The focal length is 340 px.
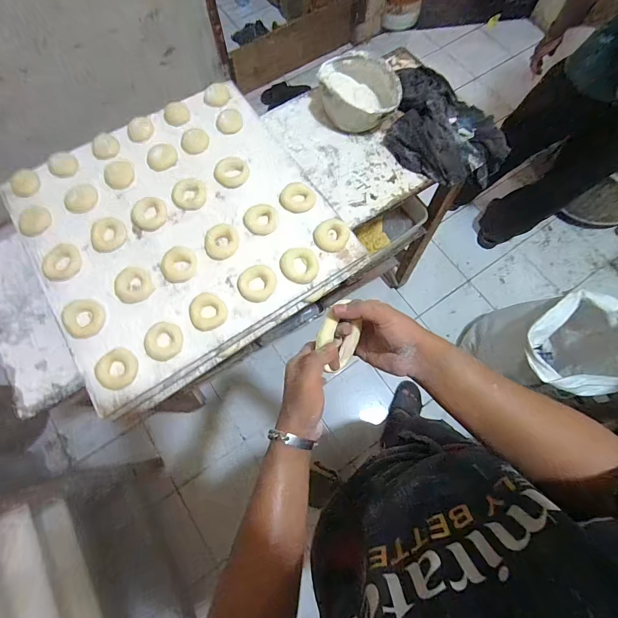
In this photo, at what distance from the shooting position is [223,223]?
0.704 m

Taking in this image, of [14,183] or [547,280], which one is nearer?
[14,183]

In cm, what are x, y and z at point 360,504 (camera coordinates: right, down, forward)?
(7.8, 29.7, 52.0)

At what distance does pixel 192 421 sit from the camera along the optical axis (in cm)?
137.0

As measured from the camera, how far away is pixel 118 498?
102.8 centimetres

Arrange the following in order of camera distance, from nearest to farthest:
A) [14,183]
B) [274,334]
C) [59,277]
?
1. [59,277]
2. [14,183]
3. [274,334]

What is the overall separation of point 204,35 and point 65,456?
1.984 metres

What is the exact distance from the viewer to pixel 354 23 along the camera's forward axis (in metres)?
2.183

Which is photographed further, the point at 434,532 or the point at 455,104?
the point at 455,104

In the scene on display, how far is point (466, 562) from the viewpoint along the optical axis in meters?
0.246

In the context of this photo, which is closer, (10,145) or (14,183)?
(14,183)

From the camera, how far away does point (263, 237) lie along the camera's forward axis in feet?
2.324

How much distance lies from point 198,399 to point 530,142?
66.65 inches

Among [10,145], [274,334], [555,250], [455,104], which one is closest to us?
[455,104]

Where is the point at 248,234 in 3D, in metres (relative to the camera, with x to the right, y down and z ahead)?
(-0.124, -0.153, 0.710)

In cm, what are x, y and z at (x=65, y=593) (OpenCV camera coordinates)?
(-46.6, 54.5, 65.8)

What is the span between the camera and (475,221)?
5.616 ft

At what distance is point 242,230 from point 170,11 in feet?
4.692

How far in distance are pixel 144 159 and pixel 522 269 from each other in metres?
1.671

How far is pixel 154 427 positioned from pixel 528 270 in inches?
71.00

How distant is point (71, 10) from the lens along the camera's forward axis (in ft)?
4.264

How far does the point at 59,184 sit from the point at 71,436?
3.616ft

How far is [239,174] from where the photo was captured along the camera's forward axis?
0.755 metres
